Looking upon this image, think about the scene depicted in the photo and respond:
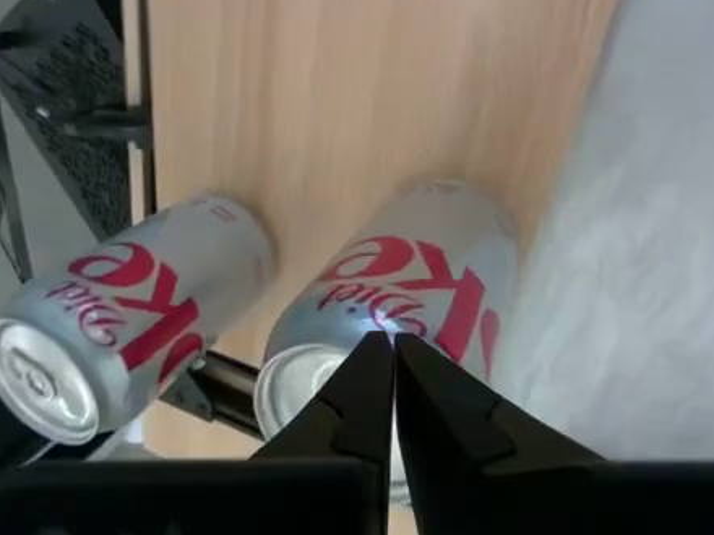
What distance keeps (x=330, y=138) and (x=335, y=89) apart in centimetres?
2.1

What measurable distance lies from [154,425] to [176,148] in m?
0.28

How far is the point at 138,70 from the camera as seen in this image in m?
0.27

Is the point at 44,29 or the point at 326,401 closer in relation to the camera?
the point at 326,401

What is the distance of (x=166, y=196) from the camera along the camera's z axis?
0.932ft

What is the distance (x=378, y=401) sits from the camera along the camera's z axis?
0.243 ft

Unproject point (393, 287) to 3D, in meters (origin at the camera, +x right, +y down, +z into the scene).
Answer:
(0.010, 0.006, 0.151)

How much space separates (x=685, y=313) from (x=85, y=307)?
0.27 meters

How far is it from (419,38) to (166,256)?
0.435ft

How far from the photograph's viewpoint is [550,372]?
304 millimetres

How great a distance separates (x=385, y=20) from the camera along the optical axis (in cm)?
20.6

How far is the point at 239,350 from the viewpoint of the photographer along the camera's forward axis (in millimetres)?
316

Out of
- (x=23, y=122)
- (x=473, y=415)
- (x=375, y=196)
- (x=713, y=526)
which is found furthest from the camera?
(x=23, y=122)

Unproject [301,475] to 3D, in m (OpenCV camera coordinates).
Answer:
(-0.004, 0.014, 0.035)

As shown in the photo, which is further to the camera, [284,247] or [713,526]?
[284,247]

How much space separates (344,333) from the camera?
0.441 feet

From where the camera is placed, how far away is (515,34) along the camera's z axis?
194 millimetres

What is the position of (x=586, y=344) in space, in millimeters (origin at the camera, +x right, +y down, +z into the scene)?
(124, 42, 288)

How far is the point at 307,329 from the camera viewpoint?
0.14 meters

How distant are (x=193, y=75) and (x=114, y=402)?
0.15m

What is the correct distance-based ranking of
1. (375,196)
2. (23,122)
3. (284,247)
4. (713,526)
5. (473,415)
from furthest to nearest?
(23,122) > (284,247) > (375,196) > (473,415) > (713,526)

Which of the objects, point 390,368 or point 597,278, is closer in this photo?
point 390,368

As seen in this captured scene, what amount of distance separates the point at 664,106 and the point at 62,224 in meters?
1.90
